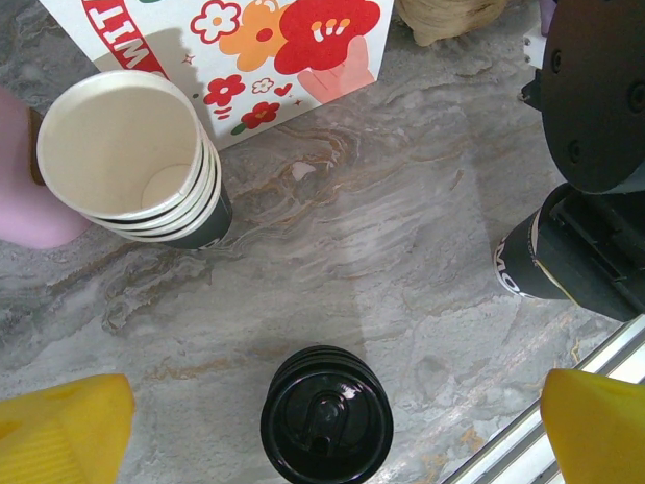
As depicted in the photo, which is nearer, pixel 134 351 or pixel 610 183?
pixel 610 183

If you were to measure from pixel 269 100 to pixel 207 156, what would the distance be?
0.462 ft

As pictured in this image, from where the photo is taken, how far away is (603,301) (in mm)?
202

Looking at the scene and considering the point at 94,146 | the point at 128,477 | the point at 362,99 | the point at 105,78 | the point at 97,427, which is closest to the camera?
the point at 97,427

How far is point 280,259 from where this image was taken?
373 millimetres

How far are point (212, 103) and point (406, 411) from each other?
0.301 metres

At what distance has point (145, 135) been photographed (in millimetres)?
285

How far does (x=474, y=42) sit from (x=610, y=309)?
1.074 ft

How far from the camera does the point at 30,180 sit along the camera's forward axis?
0.289 meters

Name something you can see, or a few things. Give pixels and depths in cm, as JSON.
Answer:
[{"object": "flowered paper bag", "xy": [251, 53], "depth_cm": 29.7}]

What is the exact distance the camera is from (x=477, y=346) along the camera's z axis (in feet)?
1.176

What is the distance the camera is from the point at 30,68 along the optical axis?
0.410 m

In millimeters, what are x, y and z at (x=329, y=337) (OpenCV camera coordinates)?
(7, 84, 359)

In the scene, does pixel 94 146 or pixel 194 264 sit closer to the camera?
pixel 94 146

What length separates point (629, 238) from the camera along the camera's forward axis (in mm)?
177

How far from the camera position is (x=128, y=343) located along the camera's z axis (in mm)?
356

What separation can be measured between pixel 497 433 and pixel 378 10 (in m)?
0.359

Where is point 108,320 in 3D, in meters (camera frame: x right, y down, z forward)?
(-0.188, 0.069, 0.360)
